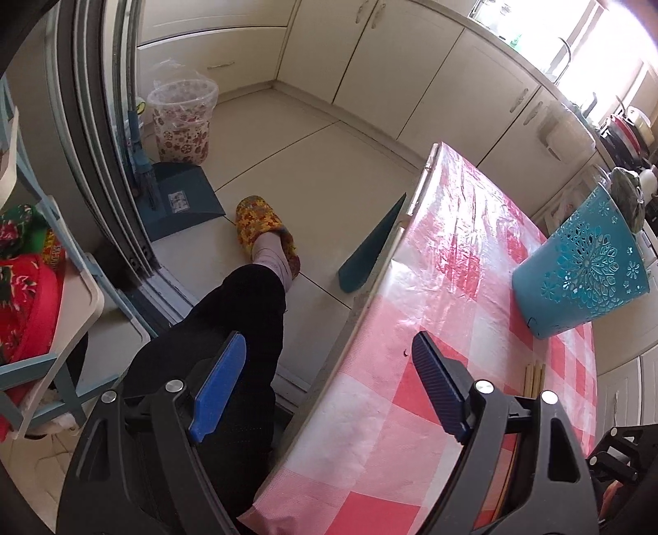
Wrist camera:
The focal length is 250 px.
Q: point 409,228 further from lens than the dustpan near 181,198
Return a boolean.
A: false
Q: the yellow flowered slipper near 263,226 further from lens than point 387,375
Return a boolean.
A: true
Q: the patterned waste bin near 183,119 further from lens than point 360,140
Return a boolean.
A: false
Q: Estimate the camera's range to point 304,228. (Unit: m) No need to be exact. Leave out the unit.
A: 0.73
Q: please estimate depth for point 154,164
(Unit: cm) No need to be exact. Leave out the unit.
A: 59
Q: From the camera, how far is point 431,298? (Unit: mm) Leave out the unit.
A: 174
